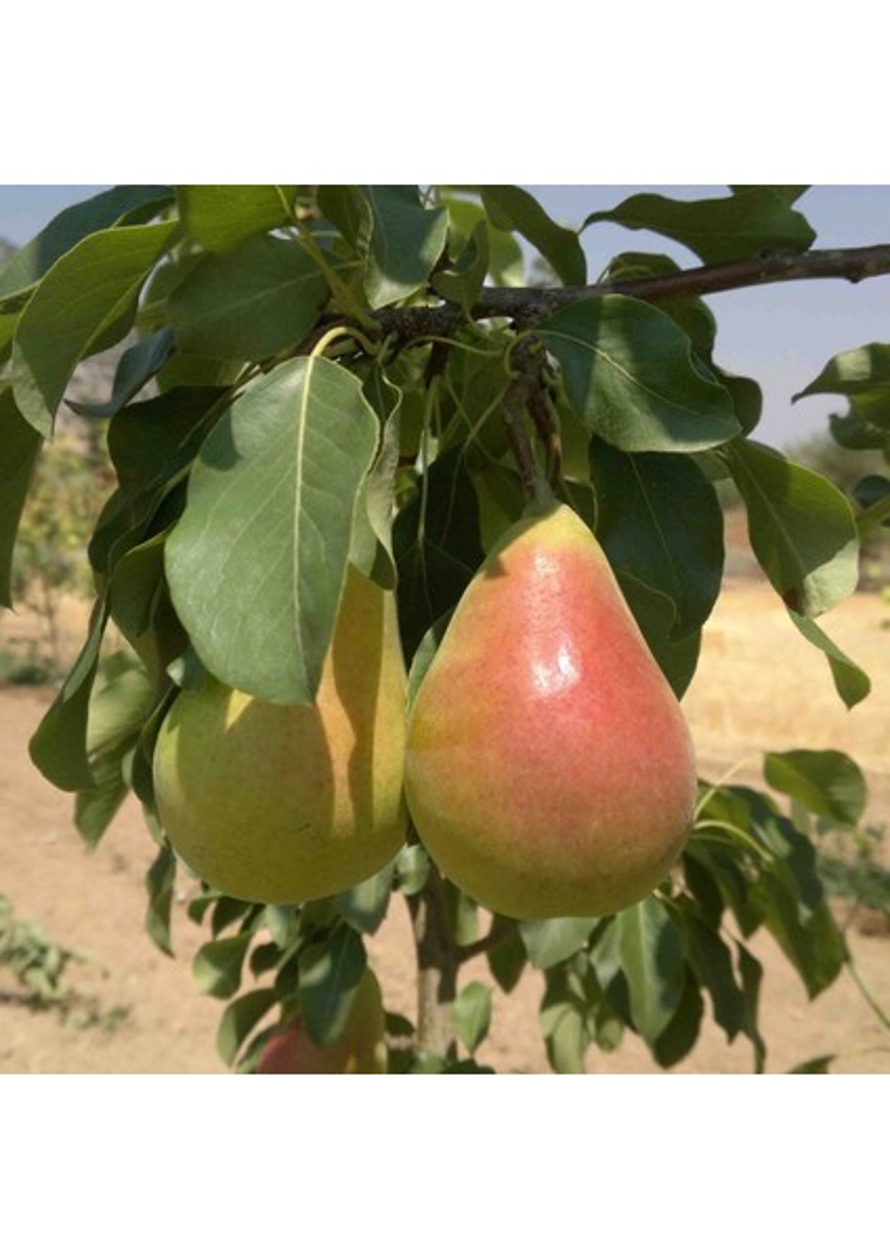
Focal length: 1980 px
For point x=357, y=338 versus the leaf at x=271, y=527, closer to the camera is the leaf at x=271, y=527.
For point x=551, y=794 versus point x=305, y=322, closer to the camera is point x=551, y=794.
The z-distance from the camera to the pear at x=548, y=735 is 488 millimetres.
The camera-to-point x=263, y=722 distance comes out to 511 millimetres.
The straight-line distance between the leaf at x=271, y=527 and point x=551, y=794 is 95 millimetres.
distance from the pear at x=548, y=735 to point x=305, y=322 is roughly 147 millimetres
